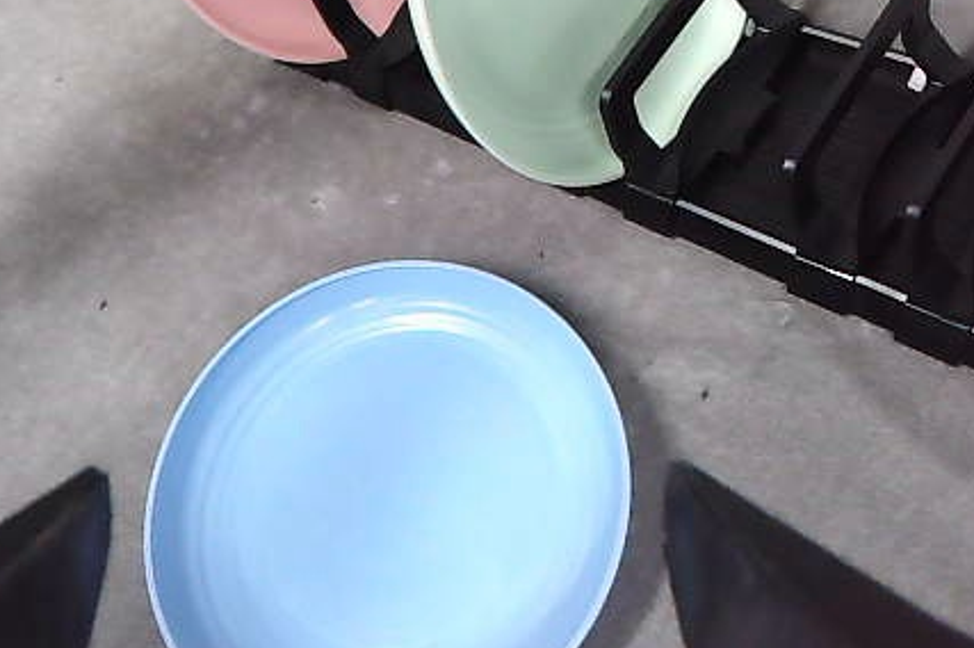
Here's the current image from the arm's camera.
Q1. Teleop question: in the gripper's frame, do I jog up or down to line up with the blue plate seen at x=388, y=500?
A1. down

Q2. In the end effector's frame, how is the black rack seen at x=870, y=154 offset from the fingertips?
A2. right 0.194 m; down 0.041 m; forward 0.294 m

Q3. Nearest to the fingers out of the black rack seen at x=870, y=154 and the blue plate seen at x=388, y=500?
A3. blue plate

